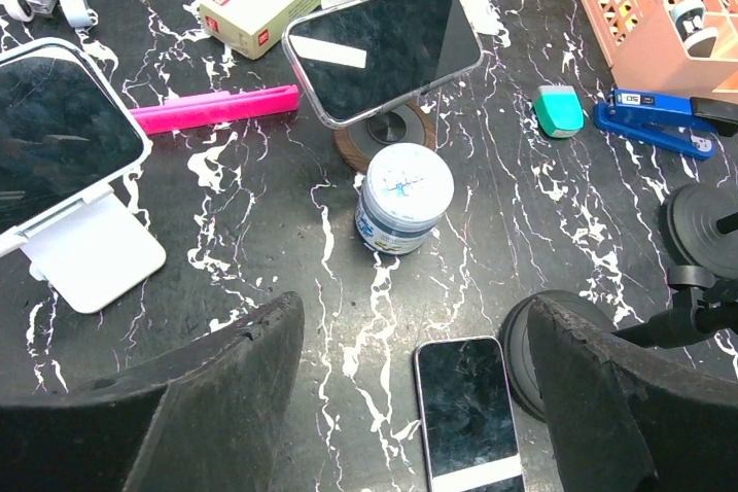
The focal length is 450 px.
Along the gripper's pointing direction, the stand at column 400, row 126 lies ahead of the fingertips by 0.262 metres.
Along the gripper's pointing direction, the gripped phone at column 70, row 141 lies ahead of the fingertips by 0.120 metres.
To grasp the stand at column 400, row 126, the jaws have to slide left.
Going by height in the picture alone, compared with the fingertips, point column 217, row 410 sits lower.
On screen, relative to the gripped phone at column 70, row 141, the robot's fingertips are lower.
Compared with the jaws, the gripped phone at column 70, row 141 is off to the left.
